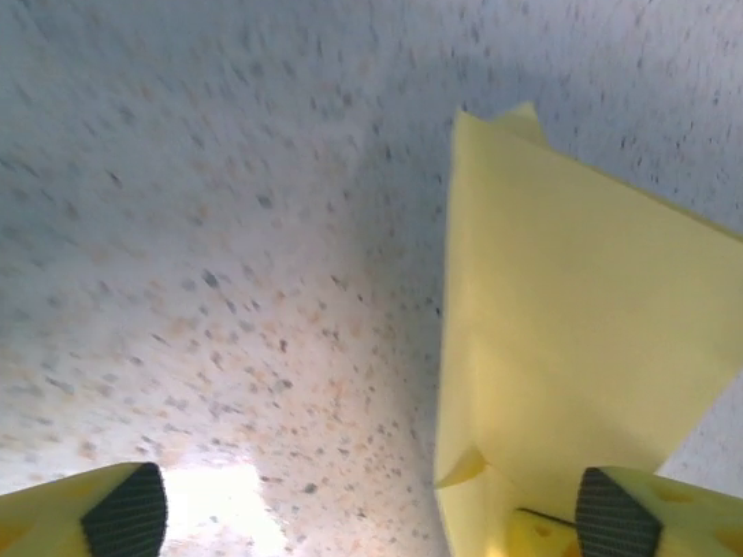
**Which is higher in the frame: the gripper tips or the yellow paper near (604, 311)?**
The yellow paper near (604, 311).

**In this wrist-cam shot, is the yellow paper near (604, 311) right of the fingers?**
Yep.

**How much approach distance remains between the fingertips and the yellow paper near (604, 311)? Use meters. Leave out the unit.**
0.05

